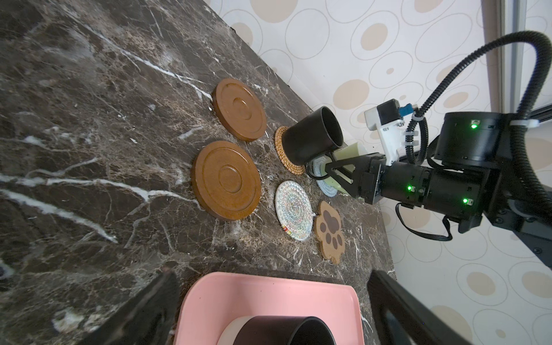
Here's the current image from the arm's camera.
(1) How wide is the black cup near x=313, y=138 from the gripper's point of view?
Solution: 3in
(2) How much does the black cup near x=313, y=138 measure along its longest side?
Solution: 5in
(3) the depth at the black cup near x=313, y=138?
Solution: 14in
